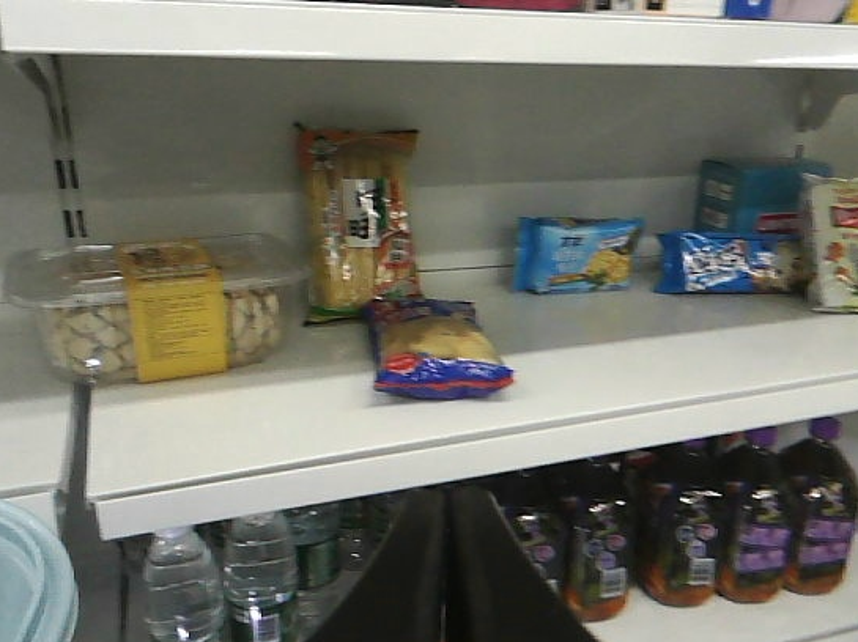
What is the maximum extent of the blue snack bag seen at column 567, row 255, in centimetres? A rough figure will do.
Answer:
Looks like 14 centimetres.
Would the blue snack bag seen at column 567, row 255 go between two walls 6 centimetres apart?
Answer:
no
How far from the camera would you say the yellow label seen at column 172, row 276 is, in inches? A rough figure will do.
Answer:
Estimated at 25 inches.
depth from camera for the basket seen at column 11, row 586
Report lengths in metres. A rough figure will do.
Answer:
I'd estimate 0.37 metres.
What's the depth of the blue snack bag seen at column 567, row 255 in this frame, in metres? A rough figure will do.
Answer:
Approximately 0.92 metres.
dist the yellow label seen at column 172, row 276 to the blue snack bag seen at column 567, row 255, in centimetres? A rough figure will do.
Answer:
The distance is about 46 centimetres.
